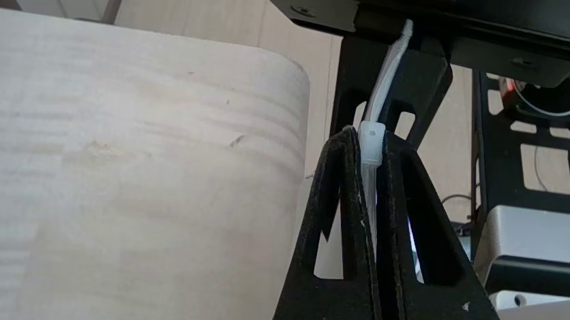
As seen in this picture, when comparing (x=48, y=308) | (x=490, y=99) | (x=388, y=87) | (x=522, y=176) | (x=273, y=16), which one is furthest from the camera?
(x=273, y=16)

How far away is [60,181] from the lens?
0.792 ft

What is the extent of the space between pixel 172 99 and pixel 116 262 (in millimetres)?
97

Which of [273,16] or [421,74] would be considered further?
[273,16]

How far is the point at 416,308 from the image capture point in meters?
0.075

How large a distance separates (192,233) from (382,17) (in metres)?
0.151

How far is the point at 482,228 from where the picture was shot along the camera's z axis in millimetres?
442

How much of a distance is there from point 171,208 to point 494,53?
0.176 metres

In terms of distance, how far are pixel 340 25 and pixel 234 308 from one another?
14.5 cm

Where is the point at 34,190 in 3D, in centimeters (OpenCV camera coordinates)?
(-12.7, 1.6, 23.8)

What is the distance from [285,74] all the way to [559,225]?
33.1 cm

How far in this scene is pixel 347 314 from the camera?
0.254ft

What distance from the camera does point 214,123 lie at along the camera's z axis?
26.5cm

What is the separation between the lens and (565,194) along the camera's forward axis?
1.457ft

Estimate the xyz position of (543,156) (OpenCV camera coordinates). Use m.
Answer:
(0.291, -0.004, 0.471)

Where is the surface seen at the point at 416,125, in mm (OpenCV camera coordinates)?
(43, -11, 141)

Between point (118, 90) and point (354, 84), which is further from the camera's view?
point (118, 90)

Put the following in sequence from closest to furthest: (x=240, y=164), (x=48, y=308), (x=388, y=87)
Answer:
(x=388, y=87), (x=48, y=308), (x=240, y=164)

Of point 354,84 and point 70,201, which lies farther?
point 70,201

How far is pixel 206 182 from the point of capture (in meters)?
0.249

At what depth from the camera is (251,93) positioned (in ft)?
0.905

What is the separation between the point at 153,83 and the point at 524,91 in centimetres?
39.4

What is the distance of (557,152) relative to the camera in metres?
0.474
